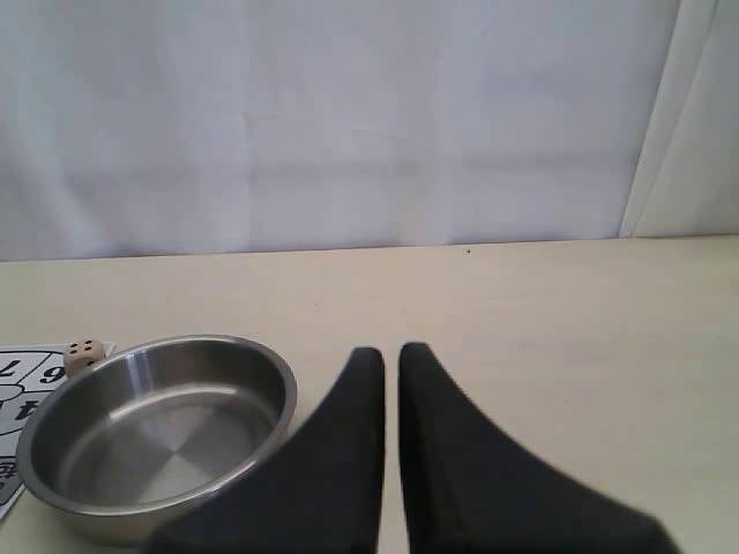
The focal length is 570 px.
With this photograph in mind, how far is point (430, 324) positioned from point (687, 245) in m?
0.381

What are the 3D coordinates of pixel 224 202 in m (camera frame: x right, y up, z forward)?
(-0.178, 0.064, 0.707)

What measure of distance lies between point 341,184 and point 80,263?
0.339 m

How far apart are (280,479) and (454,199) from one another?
26.10 inches

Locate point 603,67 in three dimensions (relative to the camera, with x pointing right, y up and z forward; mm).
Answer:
(264, 210, 645)

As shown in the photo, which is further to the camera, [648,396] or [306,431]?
[648,396]

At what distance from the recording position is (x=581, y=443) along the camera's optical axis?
411mm

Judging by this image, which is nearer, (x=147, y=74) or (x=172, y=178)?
(x=147, y=74)

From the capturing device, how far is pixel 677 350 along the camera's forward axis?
514 millimetres

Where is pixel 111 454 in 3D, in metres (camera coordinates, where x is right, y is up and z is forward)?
(-0.184, -0.144, 0.413)

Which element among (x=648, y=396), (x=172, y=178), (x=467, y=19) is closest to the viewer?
(x=648, y=396)

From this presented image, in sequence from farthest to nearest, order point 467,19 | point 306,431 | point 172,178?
point 172,178, point 467,19, point 306,431

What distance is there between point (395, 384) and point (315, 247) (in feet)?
0.980

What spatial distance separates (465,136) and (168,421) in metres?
0.448

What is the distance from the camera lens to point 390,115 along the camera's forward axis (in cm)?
66.3

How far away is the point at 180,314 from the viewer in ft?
1.949

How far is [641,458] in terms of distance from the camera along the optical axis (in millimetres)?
397

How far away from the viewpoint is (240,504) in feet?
0.200

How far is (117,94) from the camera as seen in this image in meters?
0.645

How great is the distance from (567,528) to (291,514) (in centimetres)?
2.7

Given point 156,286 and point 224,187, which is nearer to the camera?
point 156,286

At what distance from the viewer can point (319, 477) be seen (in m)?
0.068

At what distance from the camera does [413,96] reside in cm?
65.4
